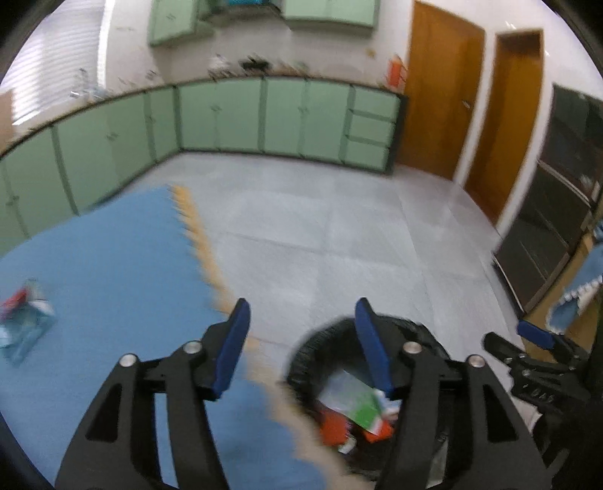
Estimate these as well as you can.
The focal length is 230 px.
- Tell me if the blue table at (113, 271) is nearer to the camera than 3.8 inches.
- Nope.
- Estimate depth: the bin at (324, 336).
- 15.6 inches.
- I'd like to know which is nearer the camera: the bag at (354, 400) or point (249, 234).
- The bag at (354, 400).
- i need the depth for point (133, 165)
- 57.0 inches.
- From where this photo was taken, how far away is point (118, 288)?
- 7.0 inches.
